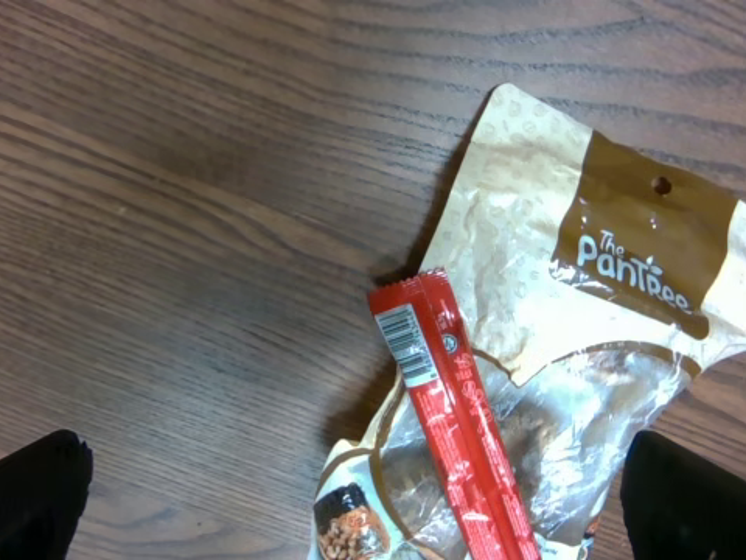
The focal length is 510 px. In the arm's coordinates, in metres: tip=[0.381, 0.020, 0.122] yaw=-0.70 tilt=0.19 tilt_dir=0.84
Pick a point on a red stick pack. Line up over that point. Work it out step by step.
Red stick pack: at (415, 310)
Where the gripper would land: (343, 282)
Gap right in the image: about 0.029 m
Gap up in the image: about -0.006 m
Image right, in the arm's axes = (cos(yaw), sin(yaw)) = (cos(-0.70), sin(-0.70)) = (0.765, -0.644)
Image up, in the arm's axes = (-sin(yaw), cos(yaw)) = (0.644, 0.765)
Move = gap right * image right + gap up * image up = 0.029 * (0.765, -0.644) + (-0.006) * (0.644, 0.765) = (0.018, -0.023) m
Goal = tip + move = (0.381, 0.020) + (0.018, -0.023) = (0.399, -0.003) m
Length of the move = sqrt(0.018^2 + (-0.023)^2) = 0.029 m
Lined up before moving (within 0.02 m)? 0.029 >= 0.02, so no
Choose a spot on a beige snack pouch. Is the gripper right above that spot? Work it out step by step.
Beige snack pouch: at (622, 271)
Where the gripper would land: (343, 282)
Gap right in the image: about 0.106 m
Gap up in the image: about 0.012 m
Image right, in the arm's axes = (cos(yaw), sin(yaw)) = (cos(-0.70), sin(-0.70)) = (0.765, -0.644)
Image up, in the arm's axes = (-sin(yaw), cos(yaw)) = (0.644, 0.765)
Move = gap right * image right + gap up * image up = 0.106 * (0.765, -0.644) + 0.012 * (0.644, 0.765) = (0.089, -0.059) m
Goal = tip + move = (0.381, 0.020) + (0.089, -0.059) = (0.470, -0.039) m
Length of the move = sqrt(0.089^2 + (-0.059)^2) = 0.107 m
Lined up (within 0.02 m)? 0.107 >= 0.02, so no
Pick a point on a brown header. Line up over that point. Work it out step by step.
Brown header: at (644, 231)
Where the gripper would land: (343, 282)
Gap right in the image: about 0.116 m
Gap up in the image: about 0.027 m
Image right, in the arm's axes = (cos(yaw), sin(yaw)) = (cos(-0.70), sin(-0.70)) = (0.765, -0.644)
Image up, in the arm's axes = (-sin(yaw), cos(yaw)) = (0.644, 0.765)
Move = gap right * image right + gap up * image up = 0.116 * (0.765, -0.644) + 0.027 * (0.644, 0.765) = (0.106, -0.054) m
Goal = tip + move = (0.381, 0.020) + (0.106, -0.054) = (0.487, -0.034) m
Length of the move = sqrt(0.106^2 + (-0.054)^2) = 0.119 m
Lined up before moving (within 0.02 m)? 0.119 >= 0.02, so no
